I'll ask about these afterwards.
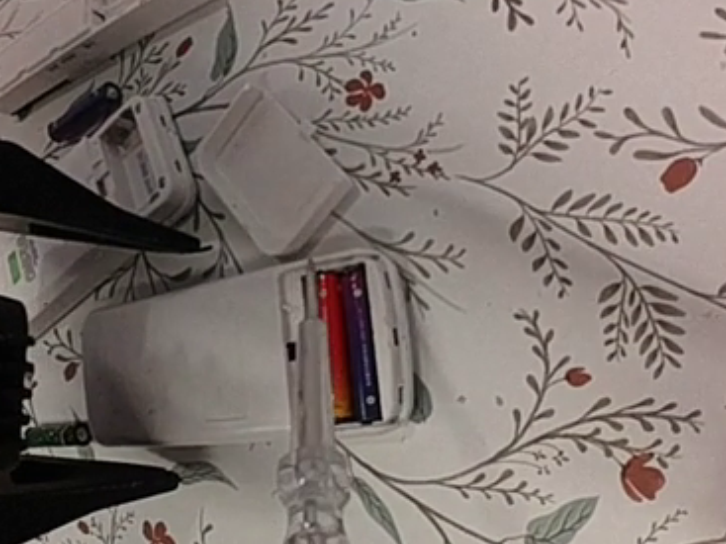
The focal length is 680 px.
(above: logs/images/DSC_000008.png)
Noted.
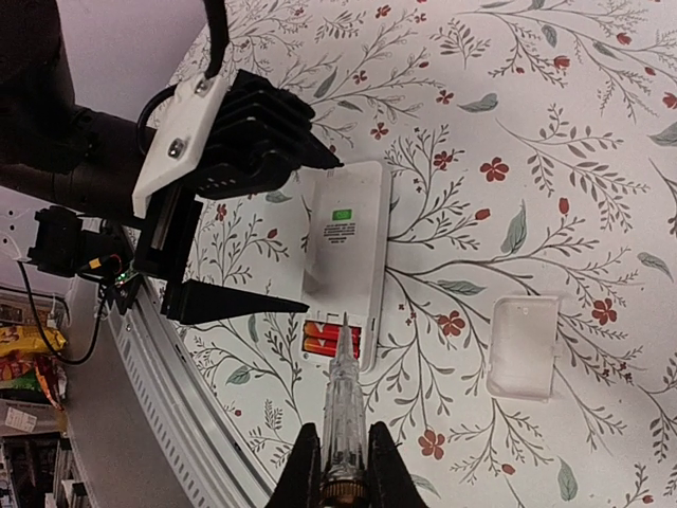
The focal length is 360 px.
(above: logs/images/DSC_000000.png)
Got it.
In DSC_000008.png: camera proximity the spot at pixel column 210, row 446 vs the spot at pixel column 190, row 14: The spot at pixel column 210, row 446.
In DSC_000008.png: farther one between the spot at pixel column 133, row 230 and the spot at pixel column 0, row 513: The spot at pixel column 133, row 230.
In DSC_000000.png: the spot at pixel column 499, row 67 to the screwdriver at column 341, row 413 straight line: 24 cm.
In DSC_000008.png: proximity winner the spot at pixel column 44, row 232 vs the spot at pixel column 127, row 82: The spot at pixel column 44, row 232.
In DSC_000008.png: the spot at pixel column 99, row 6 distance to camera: 26 cm.
